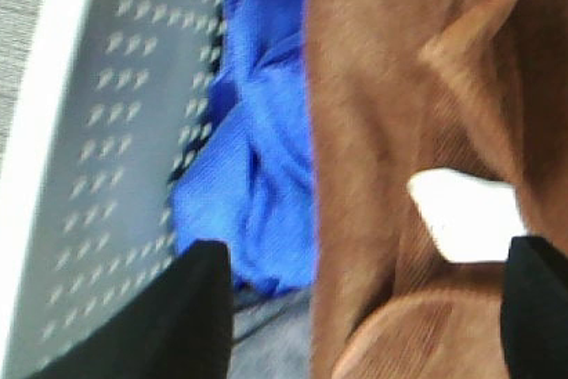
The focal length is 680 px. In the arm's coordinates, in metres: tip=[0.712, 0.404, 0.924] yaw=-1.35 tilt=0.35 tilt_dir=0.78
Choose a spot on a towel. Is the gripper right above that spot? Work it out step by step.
Towel: at (478, 42)
Spot straight below the gripper: (408, 203)
Error right in the picture ≈ 0.018 m
Error up in the picture ≈ 0.045 m
Picture right, in the arm's axes = (cos(yaw), sin(yaw)) = (cos(-1.35), sin(-1.35)) = (0.219, -0.976)
Picture up, in the arm's axes = (-sin(yaw), cos(yaw)) = (0.976, 0.219)
Move = error right × picture right + error up × picture up = 0.018 × (0.219, -0.976) + 0.045 × (0.976, 0.219) = (0.048, -0.008) m
New position = tip + move = (0.712, 0.404) + (0.048, -0.008) = (0.760, 0.396) m
Distance to move = √(0.048² + (-0.008)²) = 0.049 m
Lined up (within 0.02 m)? 0.049 ≥ 0.02, so no
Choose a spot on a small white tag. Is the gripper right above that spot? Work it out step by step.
Small white tag: at (466, 213)
Spot straight below the gripper: (408, 203)
Error right in the picture ≈ 0.016 m
Error up in the picture ≈ -0.001 m
Picture right, in the arm's axes = (cos(yaw), sin(yaw)) = (cos(-1.35), sin(-1.35)) = (0.219, -0.976)
Picture up, in the arm's axes = (-sin(yaw), cos(yaw)) = (0.976, 0.219)
Move = error right × picture right + error up × picture up = 0.016 × (0.219, -0.976) + (-0.001) × (0.976, 0.219) = (0.003, -0.016) m
New position = tip + move = (0.712, 0.404) + (0.003, -0.016) = (0.715, 0.388) m
Distance to move = √(0.003² + (-0.016)²) = 0.016 m
Lined up (within 0.02 m)? 0.016 < 0.02, so yes
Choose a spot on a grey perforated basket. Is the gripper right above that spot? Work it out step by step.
Grey perforated basket: at (159, 42)
Spot straight below the gripper: (408, 203)
Error right in the picture ≈ -0.080 m
Error up in the picture ≈ 0.046 m
Picture right, in the arm's axes = (cos(yaw), sin(yaw)) = (cos(-1.35), sin(-1.35)) = (0.219, -0.976)
Picture up, in the arm's axes = (-sin(yaw), cos(yaw)) = (0.976, 0.219)
Move = error right × picture right + error up × picture up = -0.080 × (0.219, -0.976) + 0.046 × (0.976, 0.219) = (0.027, 0.088) m
New position = tip + move = (0.712, 0.404) + (0.027, 0.088) = (0.739, 0.492) m
Distance to move = √(0.027² + 0.088²) = 0.092 m
Lined up (within 0.02 m)? 0.092 ≥ 0.02, so no
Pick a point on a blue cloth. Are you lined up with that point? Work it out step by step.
Blue cloth: at (256, 151)
Spot straight below the gripper: (408, 203)
Error right in the picture ≈ -0.062 m
Error up in the picture ≈ 0.007 m
Picture right, in the arm's axes = (cos(yaw), sin(yaw)) = (cos(-1.35), sin(-1.35)) = (0.219, -0.976)
Picture up, in the arm's axes = (-sin(yaw), cos(yaw)) = (0.976, 0.219)
Move = error right × picture right + error up × picture up = -0.062 × (0.219, -0.976) + 0.007 × (0.976, 0.219) = (-0.007, 0.062) m
New position = tip + move = (0.712, 0.404) + (-0.007, 0.062) = (0.705, 0.466) m
Distance to move = √((-0.007)² + 0.062²) = 0.062 m
Lined up (within 0.02 m)? 0.062 ≥ 0.02, so no
